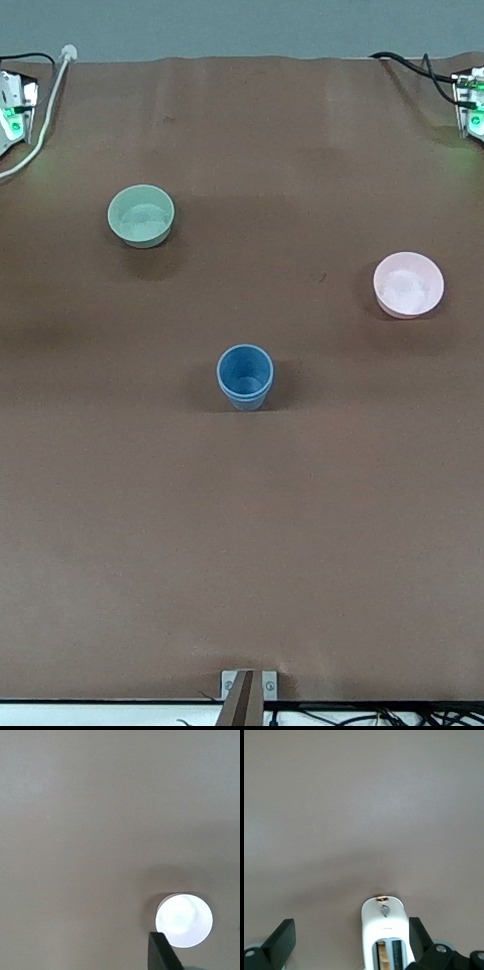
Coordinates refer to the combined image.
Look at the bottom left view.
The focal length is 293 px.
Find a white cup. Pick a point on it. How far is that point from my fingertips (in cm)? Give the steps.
Where the fingertips would meet: pixel (62, 949), depth ≈ 16.4 cm
White cup: pixel (183, 921), depth ≈ 64.6 cm
Ahead = object depth − fingertip depth = 64.6 − 16.4 = 48.2 cm
Right of the fingertips ≈ 24.0 cm
Down from the fingertips ≈ 12.0 cm
Total distance = √(ahead² + right² + down²) = √(48.2² + 24.0² + 12.0²) = 55.2 cm
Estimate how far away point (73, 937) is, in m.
0.674
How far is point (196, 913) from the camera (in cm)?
63.7
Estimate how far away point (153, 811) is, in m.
0.625
